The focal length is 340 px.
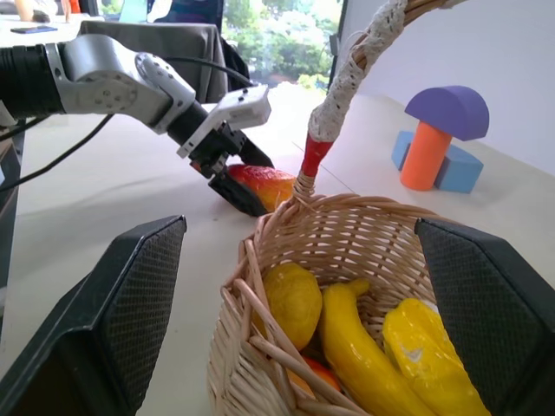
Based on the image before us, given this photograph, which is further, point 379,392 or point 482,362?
point 379,392

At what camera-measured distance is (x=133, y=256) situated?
0.069m

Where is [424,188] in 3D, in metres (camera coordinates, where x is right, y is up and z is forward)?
(0.227, 0.028, 0.511)

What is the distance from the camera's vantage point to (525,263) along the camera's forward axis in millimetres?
68

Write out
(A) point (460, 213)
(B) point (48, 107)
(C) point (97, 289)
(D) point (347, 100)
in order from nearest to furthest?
(C) point (97, 289), (D) point (347, 100), (B) point (48, 107), (A) point (460, 213)

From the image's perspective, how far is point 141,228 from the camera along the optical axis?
84mm

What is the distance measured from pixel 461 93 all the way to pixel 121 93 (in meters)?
0.399

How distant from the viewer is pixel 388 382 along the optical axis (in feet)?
0.705

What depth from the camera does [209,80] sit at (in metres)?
0.873

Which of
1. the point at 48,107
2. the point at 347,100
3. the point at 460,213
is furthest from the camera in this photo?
the point at 460,213

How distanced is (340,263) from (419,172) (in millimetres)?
273

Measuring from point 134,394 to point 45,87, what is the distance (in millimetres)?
296

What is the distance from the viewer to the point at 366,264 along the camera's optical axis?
0.293 meters

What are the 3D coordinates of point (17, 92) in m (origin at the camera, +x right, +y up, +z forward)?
(-0.205, 0.092, 0.272)

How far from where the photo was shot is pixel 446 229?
0.288ft

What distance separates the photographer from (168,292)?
86mm

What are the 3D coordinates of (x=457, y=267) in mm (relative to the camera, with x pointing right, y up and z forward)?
(43, -14, 80)

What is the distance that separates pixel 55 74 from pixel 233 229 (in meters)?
0.211

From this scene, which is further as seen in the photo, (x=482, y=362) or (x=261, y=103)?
(x=261, y=103)

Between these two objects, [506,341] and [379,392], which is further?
[379,392]

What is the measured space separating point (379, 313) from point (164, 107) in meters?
0.276

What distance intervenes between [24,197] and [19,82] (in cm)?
16.9

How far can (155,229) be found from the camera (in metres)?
0.082
